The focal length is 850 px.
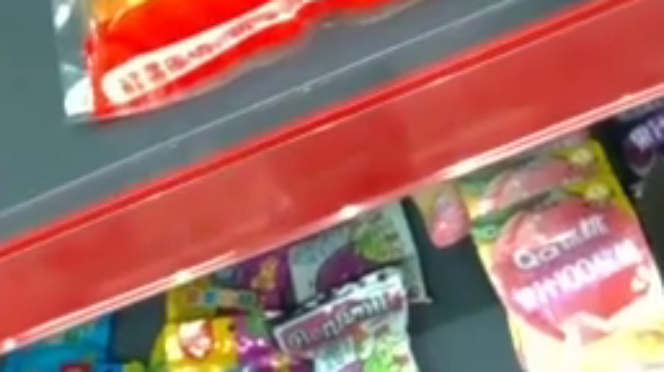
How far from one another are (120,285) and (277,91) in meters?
0.087

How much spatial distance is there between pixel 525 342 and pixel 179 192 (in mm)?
406

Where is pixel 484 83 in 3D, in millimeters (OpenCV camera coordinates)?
(47, -31, 273)

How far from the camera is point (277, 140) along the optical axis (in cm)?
27.4

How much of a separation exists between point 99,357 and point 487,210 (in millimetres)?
340

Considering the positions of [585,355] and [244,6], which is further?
[585,355]

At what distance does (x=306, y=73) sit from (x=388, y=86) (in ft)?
0.092

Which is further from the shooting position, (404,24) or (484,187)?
(484,187)

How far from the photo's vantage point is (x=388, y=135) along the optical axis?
0.909 ft

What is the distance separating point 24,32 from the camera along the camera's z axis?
341mm

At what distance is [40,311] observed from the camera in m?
0.294

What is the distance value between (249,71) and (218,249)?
6.1 centimetres

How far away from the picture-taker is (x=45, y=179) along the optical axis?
0.290 metres

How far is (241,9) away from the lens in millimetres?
282

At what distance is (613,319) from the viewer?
0.611m

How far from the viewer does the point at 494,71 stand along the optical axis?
27.1cm

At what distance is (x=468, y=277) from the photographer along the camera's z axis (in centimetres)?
66.9

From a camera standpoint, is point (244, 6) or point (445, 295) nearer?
point (244, 6)

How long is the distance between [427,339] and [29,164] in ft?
1.367

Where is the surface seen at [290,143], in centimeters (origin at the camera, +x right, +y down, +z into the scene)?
(-1.4, -1.3, 27.4)

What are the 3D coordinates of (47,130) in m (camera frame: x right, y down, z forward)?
(-0.104, -0.020, 0.304)
